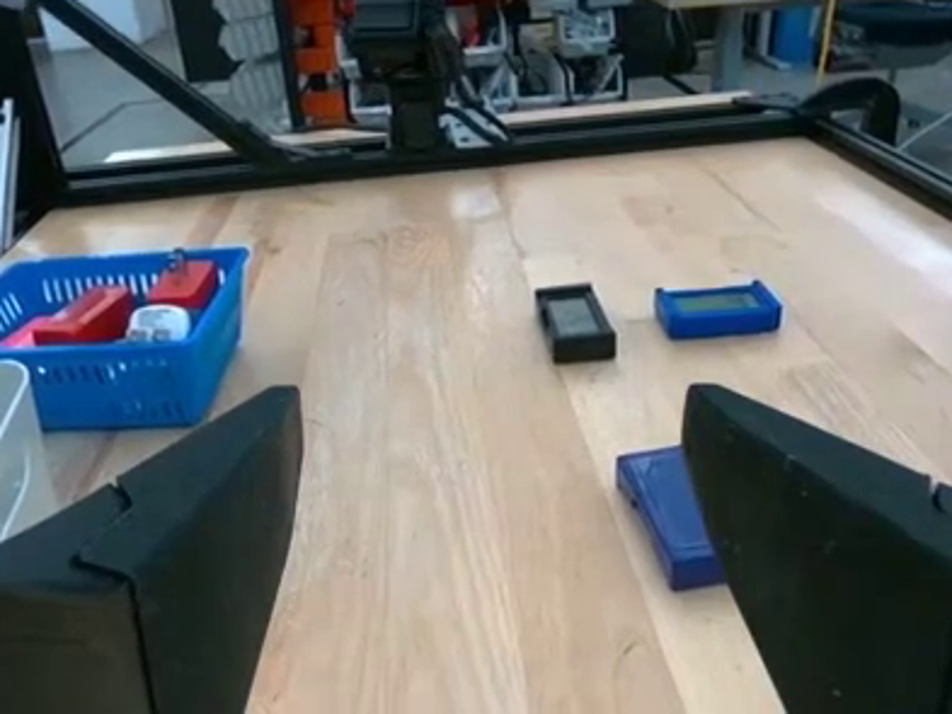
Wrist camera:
Input: After a left-right flip of the image, is the blue block at pixel (650, 470) to the right or left of the red block at pixel (187, 286)?
(A) right
(B) left
Output: B
Input: On which side should I place a label so it sits over the red block at pixel (187, 286), right or left?
(A) left
(B) right
Output: A
